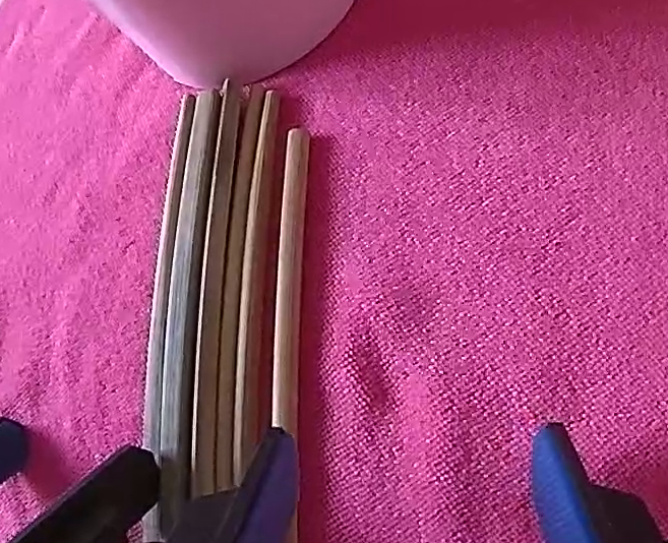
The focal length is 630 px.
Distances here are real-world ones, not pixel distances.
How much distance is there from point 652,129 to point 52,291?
0.19m

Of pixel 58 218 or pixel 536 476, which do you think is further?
pixel 58 218

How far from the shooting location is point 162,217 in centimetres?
18.6

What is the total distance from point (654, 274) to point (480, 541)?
73mm

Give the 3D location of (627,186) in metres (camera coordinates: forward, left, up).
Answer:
(0.138, -0.070, 0.021)

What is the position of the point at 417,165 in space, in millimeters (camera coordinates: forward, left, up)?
(160, -21, 28)

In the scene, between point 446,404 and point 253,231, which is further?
point 253,231

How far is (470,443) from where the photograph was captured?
0.14m

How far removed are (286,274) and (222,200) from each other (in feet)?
0.10

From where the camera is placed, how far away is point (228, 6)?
0.16 meters

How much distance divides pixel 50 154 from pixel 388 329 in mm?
151

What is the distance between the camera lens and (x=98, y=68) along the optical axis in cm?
22.2

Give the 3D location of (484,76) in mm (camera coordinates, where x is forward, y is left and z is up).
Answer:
(161, -40, 53)

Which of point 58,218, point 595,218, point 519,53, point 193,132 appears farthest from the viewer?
point 58,218

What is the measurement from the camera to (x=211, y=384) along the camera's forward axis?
158mm

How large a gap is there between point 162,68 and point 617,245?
16.0 cm

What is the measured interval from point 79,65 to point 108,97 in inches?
1.18

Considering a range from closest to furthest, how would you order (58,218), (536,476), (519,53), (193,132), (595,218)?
(536,476) → (595,218) → (519,53) → (193,132) → (58,218)

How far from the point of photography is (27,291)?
0.20 metres

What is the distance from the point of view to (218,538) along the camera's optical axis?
8.8 cm

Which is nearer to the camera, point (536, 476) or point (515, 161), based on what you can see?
point (536, 476)

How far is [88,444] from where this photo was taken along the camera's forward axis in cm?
17.3

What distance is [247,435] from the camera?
0.15 meters
